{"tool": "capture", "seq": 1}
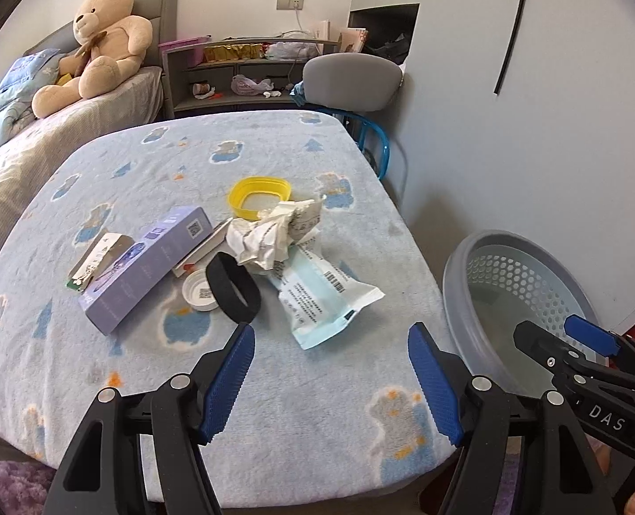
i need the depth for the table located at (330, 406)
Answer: I'd estimate 17.5 cm.
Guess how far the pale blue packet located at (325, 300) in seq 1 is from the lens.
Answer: 20.3 cm or so.
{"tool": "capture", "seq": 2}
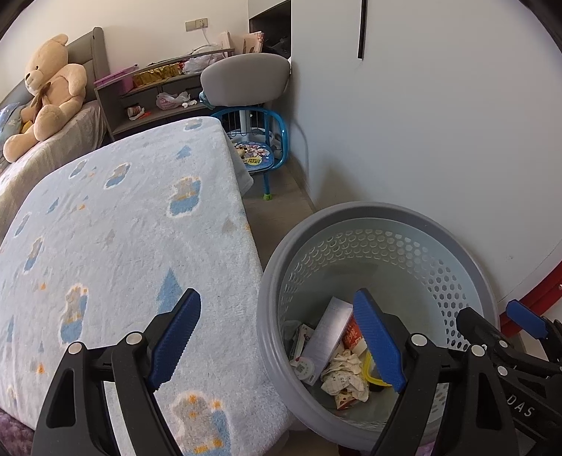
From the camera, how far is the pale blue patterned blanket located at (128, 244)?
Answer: I'd say 24.6 cm.
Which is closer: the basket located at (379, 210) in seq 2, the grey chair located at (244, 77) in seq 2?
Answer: Should be the basket.
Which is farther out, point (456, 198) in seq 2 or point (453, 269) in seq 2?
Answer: Point (456, 198) in seq 2 is the farther one.
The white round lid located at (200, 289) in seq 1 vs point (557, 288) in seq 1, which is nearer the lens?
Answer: The white round lid located at (200, 289) in seq 1 is nearer.
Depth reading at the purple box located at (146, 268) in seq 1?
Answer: Roughly 20.3 cm.
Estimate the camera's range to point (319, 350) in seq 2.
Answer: Maybe 31.8 cm.
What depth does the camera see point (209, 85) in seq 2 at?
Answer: Its depth is about 73.0 cm.
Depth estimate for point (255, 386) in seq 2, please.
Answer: Estimated at 14.8 cm.
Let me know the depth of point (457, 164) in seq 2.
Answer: Roughly 26.1 cm from the viewpoint.
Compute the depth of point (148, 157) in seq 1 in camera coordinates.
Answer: The depth is 40.3 cm.
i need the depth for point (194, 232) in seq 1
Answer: Estimated at 24.2 cm.
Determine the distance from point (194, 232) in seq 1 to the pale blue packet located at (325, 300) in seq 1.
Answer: 14.1 cm
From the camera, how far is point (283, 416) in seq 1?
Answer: Roughly 16.7 cm.
